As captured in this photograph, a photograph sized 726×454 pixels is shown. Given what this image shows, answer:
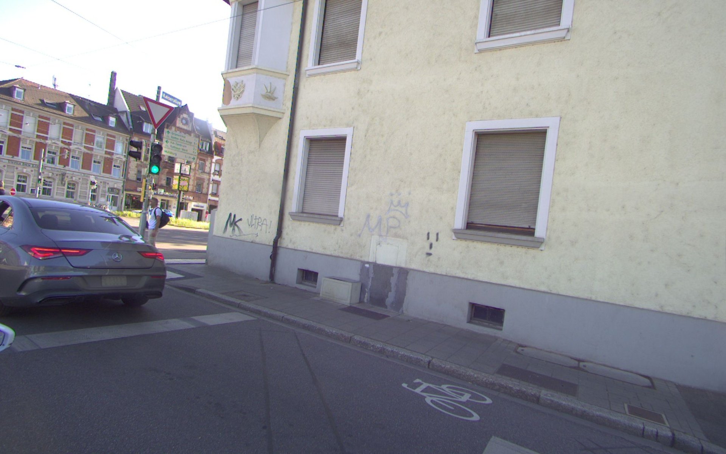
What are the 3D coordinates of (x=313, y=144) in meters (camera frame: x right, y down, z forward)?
(-1.23, -2.12, 8.90)

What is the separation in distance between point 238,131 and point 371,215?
15.3 ft

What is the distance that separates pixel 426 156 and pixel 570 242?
9.51 ft

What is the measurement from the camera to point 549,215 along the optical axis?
6.06m

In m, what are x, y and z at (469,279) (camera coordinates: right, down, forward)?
(1.86, 0.72, 6.65)

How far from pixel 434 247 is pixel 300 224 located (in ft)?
11.0

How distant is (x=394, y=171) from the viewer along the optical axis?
7.54m

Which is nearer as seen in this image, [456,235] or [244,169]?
[456,235]

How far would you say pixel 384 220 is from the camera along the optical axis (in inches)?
300

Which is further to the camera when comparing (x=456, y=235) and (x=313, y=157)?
(x=313, y=157)

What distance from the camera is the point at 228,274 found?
31.7 feet

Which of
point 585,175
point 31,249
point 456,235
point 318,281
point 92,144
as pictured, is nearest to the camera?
point 31,249

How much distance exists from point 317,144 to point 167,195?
189 ft

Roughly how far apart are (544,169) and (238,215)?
7.37 meters

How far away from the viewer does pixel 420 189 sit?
7249 millimetres

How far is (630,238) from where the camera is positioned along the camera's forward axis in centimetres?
550

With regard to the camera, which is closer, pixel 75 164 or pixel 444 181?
pixel 444 181

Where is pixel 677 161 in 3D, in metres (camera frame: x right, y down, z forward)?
(4.42, -1.02, 5.27)

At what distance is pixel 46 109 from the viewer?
1816 inches

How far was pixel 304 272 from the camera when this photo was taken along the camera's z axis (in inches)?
347

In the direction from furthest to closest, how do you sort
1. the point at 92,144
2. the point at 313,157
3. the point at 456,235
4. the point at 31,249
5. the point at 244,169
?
the point at 92,144 > the point at 244,169 > the point at 313,157 > the point at 456,235 > the point at 31,249

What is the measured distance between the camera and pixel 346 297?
24.3ft

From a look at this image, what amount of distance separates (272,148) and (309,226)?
7.54 ft
